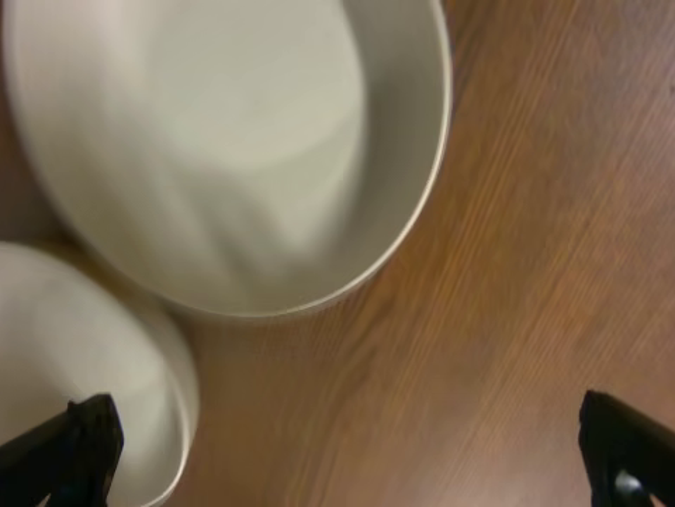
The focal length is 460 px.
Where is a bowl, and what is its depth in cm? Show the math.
Pixel: (232, 121)
Edge pixels: (30, 158), (440, 158)
Apparent size = 440 - 30 = 410 px
Real size ≈ 19.8 cm
Depth = focal length · real size / apparent size = 460 · 19.8 / 410 = 22.2 cm
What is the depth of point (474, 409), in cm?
26.9
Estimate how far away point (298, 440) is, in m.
0.310
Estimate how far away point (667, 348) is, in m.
0.229
